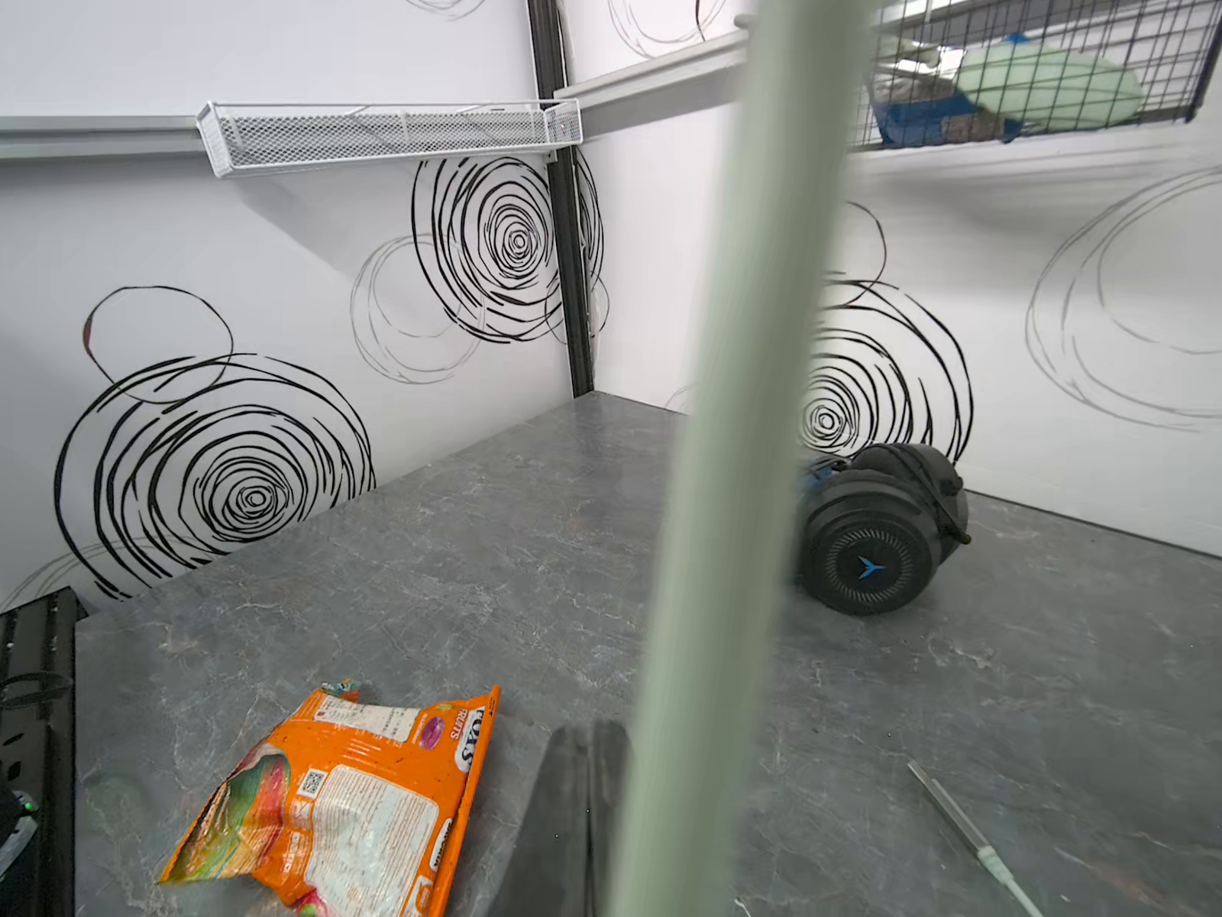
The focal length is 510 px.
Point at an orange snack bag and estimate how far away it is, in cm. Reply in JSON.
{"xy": [338, 813], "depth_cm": 26.3}
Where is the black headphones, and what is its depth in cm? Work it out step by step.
Position in the image: (884, 507)
Opposite edges: (884, 444), (884, 611)
Apparent span = 611 - 444 = 167 px
Actual span ≈ 12.8 cm
Depth = focal length × actual span / apparent span = 510 × 12.8 / 167 = 39.1 cm
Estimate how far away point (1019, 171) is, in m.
0.459
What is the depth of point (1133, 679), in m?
0.329
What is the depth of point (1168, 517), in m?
0.454
